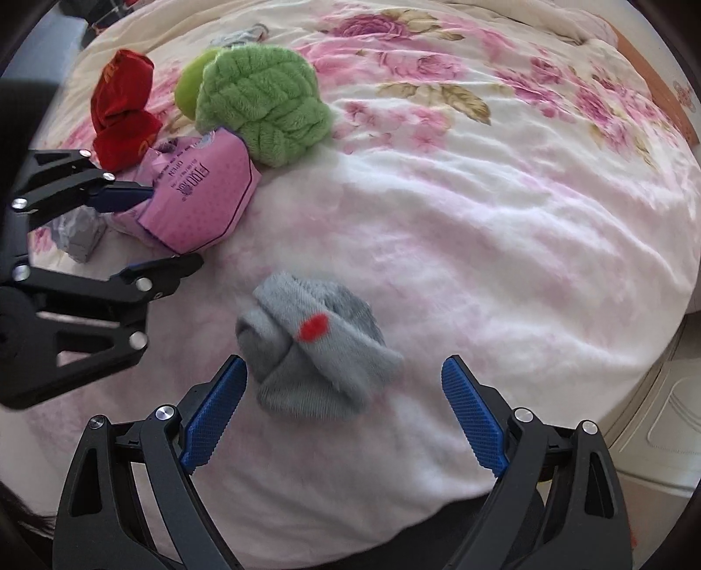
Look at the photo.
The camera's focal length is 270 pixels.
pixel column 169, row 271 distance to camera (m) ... 0.116
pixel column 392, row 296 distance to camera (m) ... 0.131
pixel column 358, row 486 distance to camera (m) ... 0.112
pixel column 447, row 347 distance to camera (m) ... 0.124
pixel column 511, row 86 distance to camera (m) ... 0.168
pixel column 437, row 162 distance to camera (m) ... 0.154
